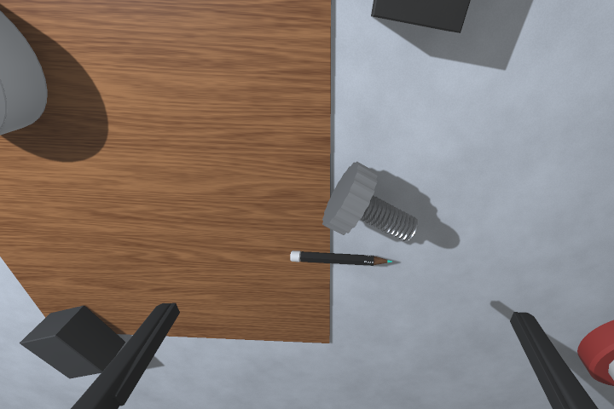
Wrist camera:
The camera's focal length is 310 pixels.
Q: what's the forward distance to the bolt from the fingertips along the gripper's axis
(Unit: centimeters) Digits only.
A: 9.0
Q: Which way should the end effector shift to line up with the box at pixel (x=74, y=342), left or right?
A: left
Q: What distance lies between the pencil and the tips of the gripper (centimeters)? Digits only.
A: 15.6
